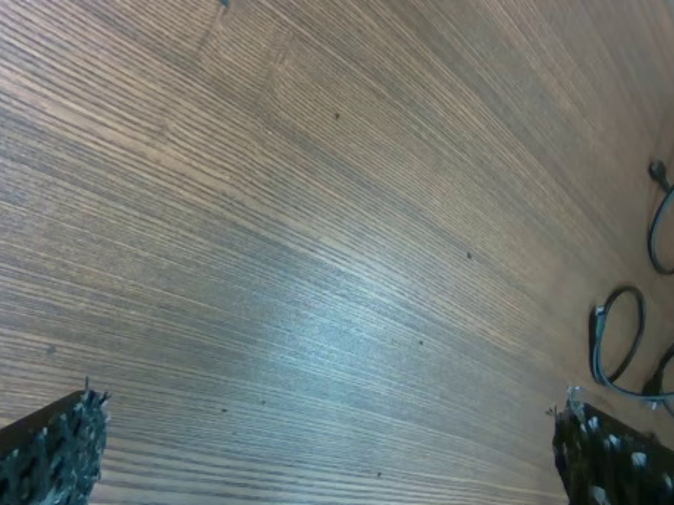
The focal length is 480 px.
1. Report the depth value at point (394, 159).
12.0 inches
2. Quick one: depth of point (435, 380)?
14.4 inches
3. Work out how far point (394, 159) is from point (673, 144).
16.7 inches
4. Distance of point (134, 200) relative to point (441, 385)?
10.5 inches
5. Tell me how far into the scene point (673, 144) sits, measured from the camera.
21.2 inches
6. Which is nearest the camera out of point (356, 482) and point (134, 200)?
point (134, 200)
